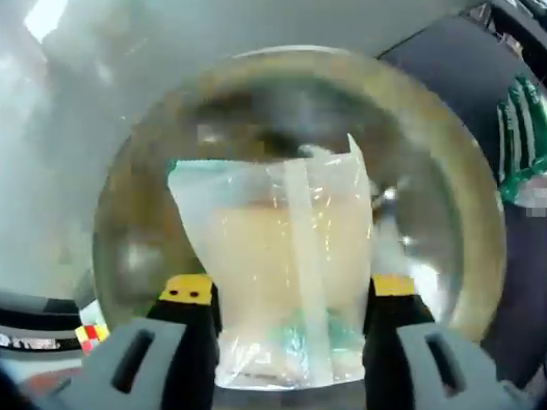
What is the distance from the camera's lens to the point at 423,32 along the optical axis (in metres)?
0.246

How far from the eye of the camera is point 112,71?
15.2 cm

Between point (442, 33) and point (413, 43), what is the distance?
0.113 m

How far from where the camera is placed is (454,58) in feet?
0.722

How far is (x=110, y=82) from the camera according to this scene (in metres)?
0.156

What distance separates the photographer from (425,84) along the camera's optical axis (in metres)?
0.227

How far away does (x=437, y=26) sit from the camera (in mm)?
243

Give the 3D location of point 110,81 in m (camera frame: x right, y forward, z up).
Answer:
(-0.175, 0.155, 0.122)

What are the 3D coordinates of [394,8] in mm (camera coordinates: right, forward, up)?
(173, 182, 280)

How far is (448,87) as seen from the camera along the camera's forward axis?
21.6cm

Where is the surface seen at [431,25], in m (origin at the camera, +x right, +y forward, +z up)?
(0.324, 0.245, 0.364)

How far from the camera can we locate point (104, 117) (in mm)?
162

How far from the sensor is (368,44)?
231 mm

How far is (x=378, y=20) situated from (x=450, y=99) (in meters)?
0.157
